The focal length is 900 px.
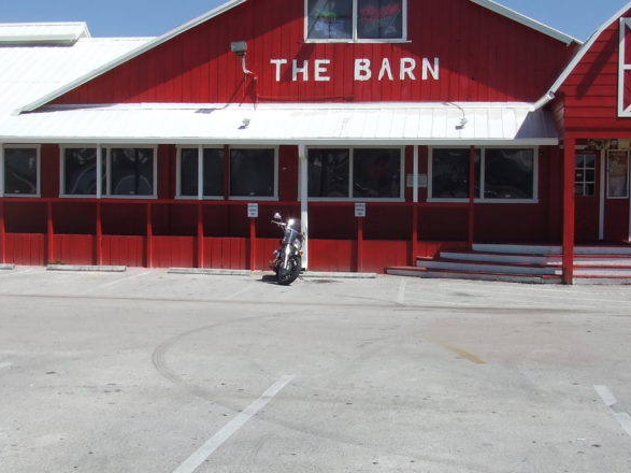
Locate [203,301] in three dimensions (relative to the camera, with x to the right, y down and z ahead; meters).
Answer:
(-1.81, 1.05, 14.48)

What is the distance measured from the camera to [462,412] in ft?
23.5

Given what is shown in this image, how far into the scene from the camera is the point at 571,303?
47.1 ft

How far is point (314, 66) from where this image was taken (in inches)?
768

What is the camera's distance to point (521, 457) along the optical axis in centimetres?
596

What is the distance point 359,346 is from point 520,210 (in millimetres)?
10116

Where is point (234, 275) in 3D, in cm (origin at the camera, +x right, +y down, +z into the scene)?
(-164, 80, 1818)

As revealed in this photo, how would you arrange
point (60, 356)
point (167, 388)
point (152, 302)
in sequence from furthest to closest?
point (152, 302), point (60, 356), point (167, 388)

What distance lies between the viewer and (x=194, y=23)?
770 inches

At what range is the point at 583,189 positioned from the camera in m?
19.5

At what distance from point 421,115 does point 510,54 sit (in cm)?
231

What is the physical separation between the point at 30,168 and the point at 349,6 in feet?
26.9

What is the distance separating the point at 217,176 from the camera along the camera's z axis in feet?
65.9

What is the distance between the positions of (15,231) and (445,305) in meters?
11.1

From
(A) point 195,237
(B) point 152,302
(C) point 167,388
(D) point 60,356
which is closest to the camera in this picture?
(C) point 167,388

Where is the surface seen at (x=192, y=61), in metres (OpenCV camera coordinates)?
(-2.71, -3.87, 19.81)

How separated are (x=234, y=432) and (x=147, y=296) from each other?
8958 mm

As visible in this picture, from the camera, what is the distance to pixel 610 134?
16.6m

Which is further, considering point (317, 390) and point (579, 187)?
point (579, 187)

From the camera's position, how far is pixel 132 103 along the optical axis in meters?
20.0

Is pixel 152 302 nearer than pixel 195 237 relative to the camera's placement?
Yes

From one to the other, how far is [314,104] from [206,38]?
2.81 m
